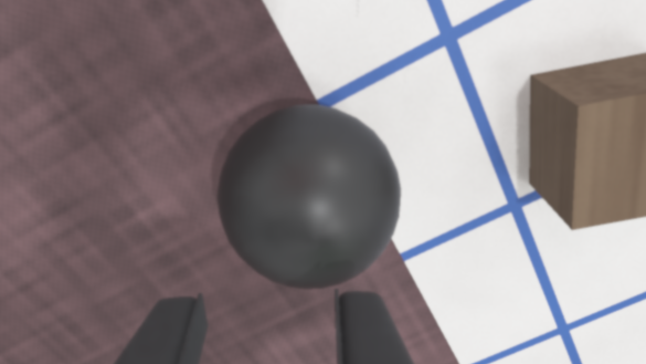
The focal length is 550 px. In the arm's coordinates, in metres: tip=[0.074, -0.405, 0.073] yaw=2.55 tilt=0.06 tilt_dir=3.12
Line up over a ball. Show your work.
Ball: at (309, 196)
Going straight down, the gripper lands at: (271, 262)
Error right in the picture ≈ 0.009 m
Error up in the picture ≈ 0.014 m
Picture right, in the arm's axes = (cos(yaw), sin(yaw)) = (cos(2.55), sin(2.55)) = (-0.830, 0.558)
Picture up, in the arm's axes = (-sin(yaw), cos(yaw)) = (-0.558, -0.830)
Move = error right × picture right + error up × picture up = 0.009 × (-0.830, 0.558) + 0.014 × (-0.558, -0.830) = (-0.015, -0.007) m
New position = tip + move = (0.074, -0.405) + (-0.015, -0.007) = (0.059, -0.412) m
Distance to move = √((-0.015)² + (-0.007)²) = 0.017 m
Lined up to begin with (within 0.02 m)? 0.017 < 0.02, so yes
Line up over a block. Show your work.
Block: at (605, 139)
Going straight down, the gripper lands at: (271, 262)
Error right in the picture ≈ 0.070 m
Error up in the picture ≈ 0.017 m
Picture right, in the arm's axes = (cos(yaw), sin(yaw)) = (cos(2.55), sin(2.55)) = (-0.830, 0.558)
Picture up, in the arm's axes = (-sin(yaw), cos(yaw)) = (-0.558, -0.830)
Move = error right × picture right + error up × picture up = 0.070 × (-0.830, 0.558) + 0.017 × (-0.558, -0.830) = (-0.068, 0.025) m
New position = tip + move = (0.074, -0.405) + (-0.068, 0.025) = (0.006, -0.380) m
Distance to move = √((-0.068)² + 0.025²) = 0.072 m
Lined up to begin with (within 0.02 m)? 0.072 ≥ 0.02, so no
